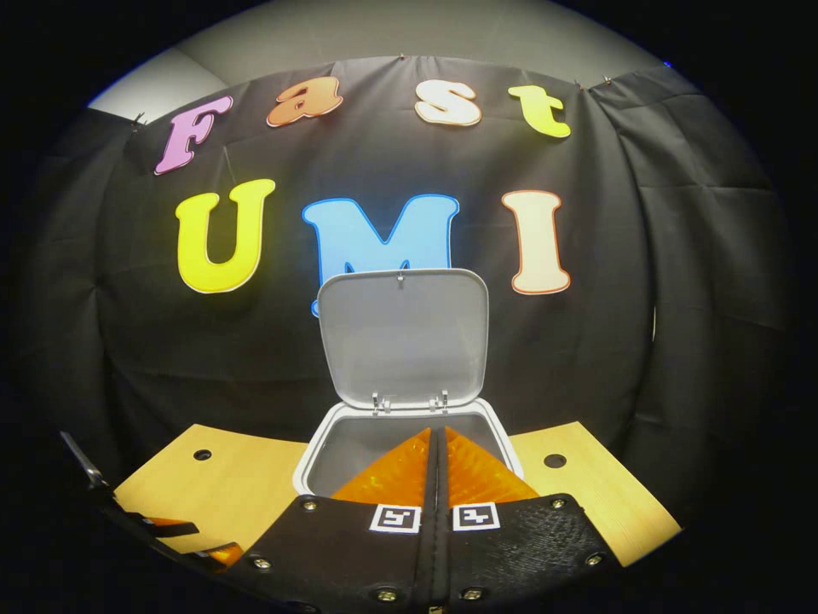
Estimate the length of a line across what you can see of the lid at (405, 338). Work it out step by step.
Real size ≈ 20.2 cm
Edges: (322, 338), (486, 338)
Size in pixels = 486 - 322 = 164 px
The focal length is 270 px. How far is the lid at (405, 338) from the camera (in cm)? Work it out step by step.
Distance = focal length × real size / size in pixels = 270 × 20.2 / 164 = 33.3 cm
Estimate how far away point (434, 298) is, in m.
0.309
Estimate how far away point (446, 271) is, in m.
0.300
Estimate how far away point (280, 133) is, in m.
0.446
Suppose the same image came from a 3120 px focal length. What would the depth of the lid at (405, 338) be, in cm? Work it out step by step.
Distance = focal length × real size / size in pixels = 3120 × 20.2 / 164 = 384.3 cm
